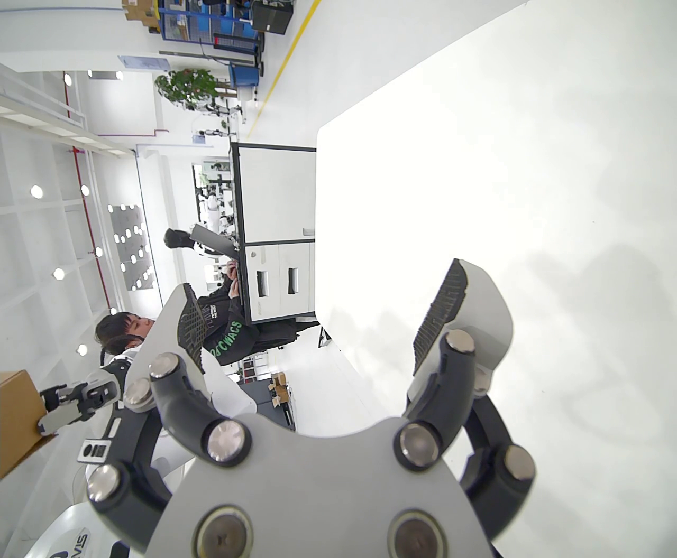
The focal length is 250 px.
3D dist the point at (79, 212) to the point at (111, 6) ... 3.84m
3D dist the point at (261, 79) to the point at (470, 131) ... 5.25m
3D dist the point at (274, 34) to the point at (215, 238) ... 3.75m
the point at (111, 6) camera distance ... 3.14m
the point at (274, 34) observed depth ... 3.27m
